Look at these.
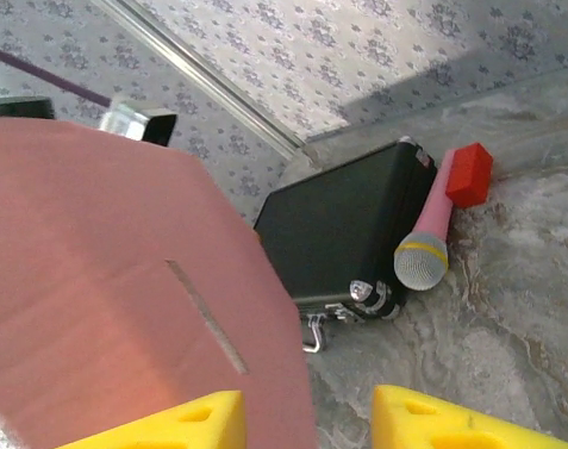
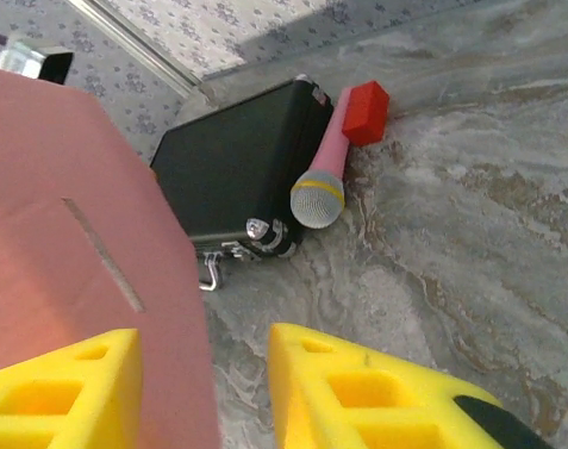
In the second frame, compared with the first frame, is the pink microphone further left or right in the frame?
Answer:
left
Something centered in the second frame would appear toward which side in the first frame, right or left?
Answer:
right
